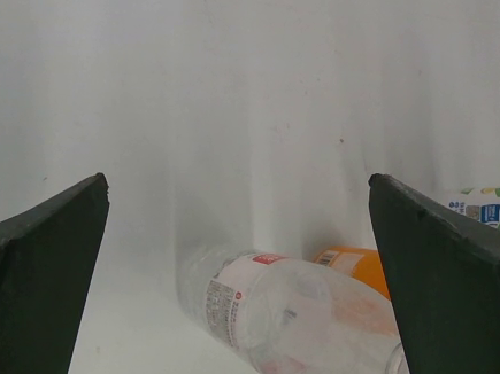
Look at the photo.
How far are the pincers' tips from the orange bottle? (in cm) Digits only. 22.4
